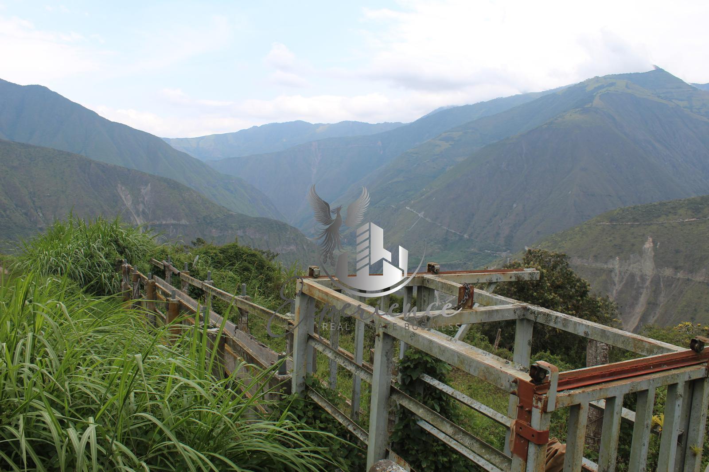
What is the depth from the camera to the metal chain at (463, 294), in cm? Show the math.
Edges: (467, 282), (462, 309)
Physical size across the view ≈ 16.3 cm
Apparent size = √((467 − 462)² + (309 − 282)²) = 27 px
Focal length ≈ 510 px
Depth = focal length × physical size / apparent size = 510 × 16.3 / 27 = 307.9 cm
